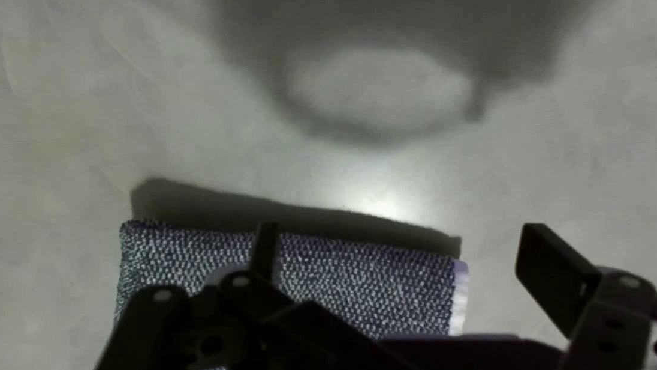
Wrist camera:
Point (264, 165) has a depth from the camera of 25.2 centimeters.
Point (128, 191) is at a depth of 26.5 centimeters.
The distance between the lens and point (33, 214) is 27.5 centimeters.
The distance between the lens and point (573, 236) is 25.3 centimeters.
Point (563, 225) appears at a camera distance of 25.1 centimeters.
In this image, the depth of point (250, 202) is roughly 26.1 centimeters.
